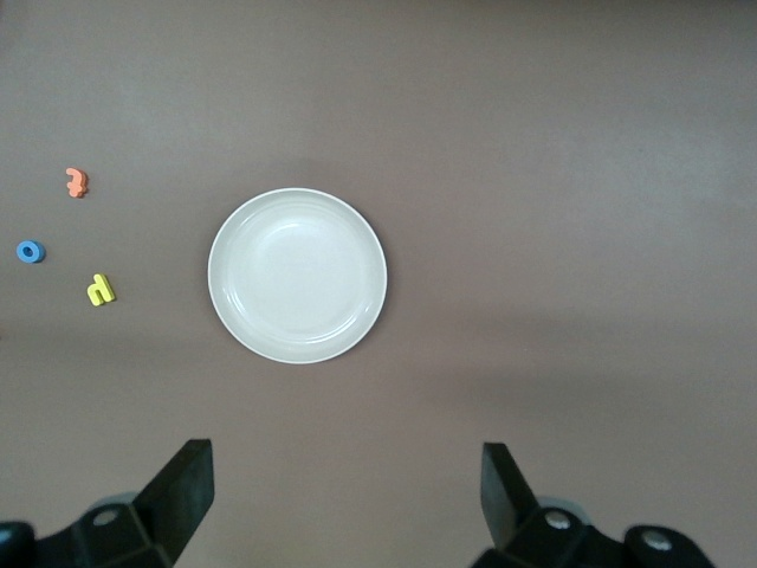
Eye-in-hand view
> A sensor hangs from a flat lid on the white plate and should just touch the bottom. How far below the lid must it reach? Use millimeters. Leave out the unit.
16
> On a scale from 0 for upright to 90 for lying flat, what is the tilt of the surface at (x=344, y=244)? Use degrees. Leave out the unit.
81
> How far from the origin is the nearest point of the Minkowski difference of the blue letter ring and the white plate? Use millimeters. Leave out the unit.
192
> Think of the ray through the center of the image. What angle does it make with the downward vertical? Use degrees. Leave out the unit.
9
